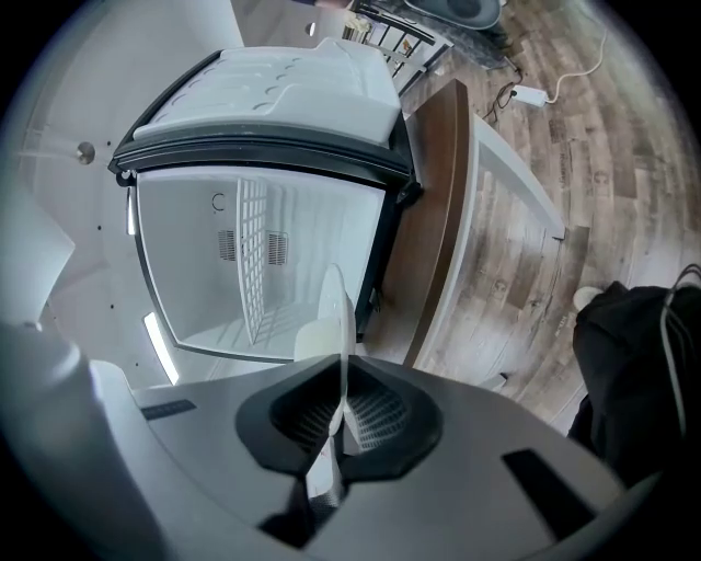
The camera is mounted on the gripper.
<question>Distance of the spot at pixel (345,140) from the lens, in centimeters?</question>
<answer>roughly 15.8cm</answer>
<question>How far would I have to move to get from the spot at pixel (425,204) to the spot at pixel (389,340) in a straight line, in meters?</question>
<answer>roughly 0.222m</answer>
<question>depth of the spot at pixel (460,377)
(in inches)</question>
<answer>roughly 31.3in</answer>
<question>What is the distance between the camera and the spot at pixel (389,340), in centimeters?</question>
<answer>roughly 27.0cm</answer>
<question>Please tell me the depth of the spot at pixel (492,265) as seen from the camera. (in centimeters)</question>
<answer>roughly 72.1cm</answer>
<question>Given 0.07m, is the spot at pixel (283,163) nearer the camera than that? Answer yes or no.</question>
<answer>no</answer>
